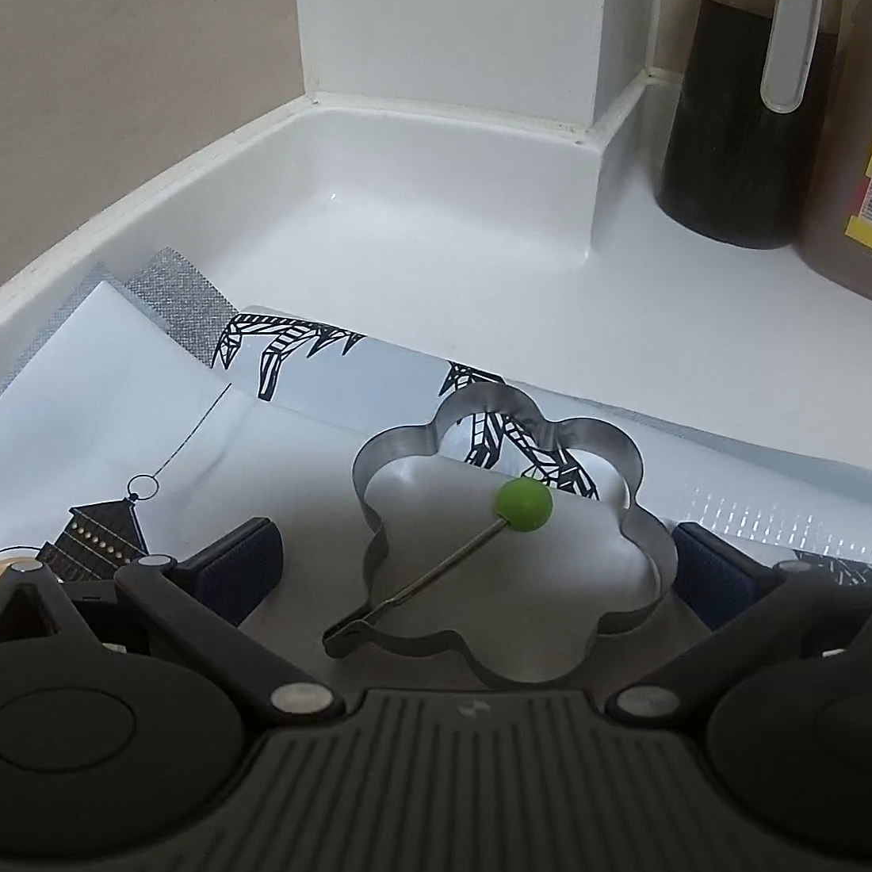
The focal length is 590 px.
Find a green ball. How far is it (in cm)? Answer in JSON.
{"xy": [523, 504], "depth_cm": 14.8}
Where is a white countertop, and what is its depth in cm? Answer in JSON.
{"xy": [416, 213], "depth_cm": 28.0}
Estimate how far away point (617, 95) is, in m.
0.265
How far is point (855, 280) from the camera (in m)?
0.252
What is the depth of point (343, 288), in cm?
24.2
